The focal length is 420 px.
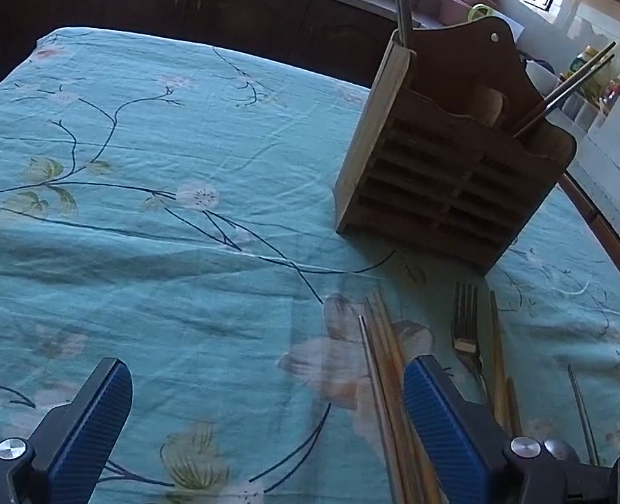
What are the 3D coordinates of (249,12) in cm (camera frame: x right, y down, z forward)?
(-16.6, -72.2, 112.7)

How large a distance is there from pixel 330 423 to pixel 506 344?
6.52 inches

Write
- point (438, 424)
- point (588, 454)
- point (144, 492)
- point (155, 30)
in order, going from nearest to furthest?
point (438, 424) → point (144, 492) → point (588, 454) → point (155, 30)

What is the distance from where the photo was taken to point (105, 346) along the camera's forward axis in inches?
7.32

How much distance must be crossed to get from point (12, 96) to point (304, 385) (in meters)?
0.354

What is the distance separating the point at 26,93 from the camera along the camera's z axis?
1.027 feet

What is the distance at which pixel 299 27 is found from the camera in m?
1.187

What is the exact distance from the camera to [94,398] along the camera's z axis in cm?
8.6

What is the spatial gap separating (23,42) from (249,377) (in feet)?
4.616

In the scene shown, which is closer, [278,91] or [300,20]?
[278,91]

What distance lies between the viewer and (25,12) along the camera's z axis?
94.8cm

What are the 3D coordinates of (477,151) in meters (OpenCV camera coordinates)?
(0.115, -0.067, 0.269)

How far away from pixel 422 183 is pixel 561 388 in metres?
0.193

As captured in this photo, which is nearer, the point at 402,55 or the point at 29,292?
the point at 29,292

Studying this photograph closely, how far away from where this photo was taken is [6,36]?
3.216ft

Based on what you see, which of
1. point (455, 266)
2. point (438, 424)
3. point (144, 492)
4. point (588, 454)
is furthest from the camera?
point (455, 266)

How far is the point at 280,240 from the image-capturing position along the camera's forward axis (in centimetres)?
28.6

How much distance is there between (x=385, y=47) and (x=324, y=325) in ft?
4.129

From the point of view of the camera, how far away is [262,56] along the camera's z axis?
4.058 feet

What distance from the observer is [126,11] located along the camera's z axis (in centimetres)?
104.5

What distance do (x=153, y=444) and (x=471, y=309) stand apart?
241 mm

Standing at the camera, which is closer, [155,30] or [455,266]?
[455,266]

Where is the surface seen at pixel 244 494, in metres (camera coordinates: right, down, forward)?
(-0.026, 0.104, 0.160)
